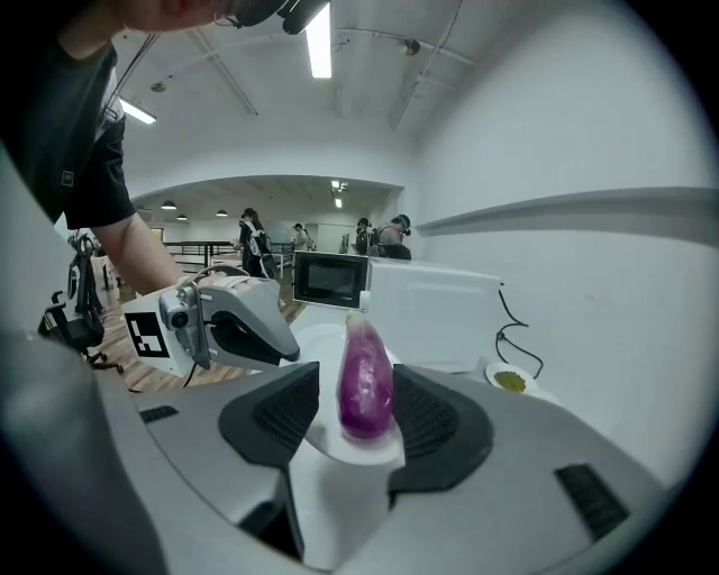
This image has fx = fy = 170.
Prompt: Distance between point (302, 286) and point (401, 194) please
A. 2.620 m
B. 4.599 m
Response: A.

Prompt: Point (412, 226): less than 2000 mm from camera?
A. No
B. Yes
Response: A.

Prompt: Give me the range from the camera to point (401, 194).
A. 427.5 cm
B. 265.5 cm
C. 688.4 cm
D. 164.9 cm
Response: B.

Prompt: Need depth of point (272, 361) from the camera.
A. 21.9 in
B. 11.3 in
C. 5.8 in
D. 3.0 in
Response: C.

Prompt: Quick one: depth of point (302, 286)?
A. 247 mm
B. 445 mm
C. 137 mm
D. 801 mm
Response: D.

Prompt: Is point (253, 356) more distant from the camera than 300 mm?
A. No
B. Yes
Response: A.

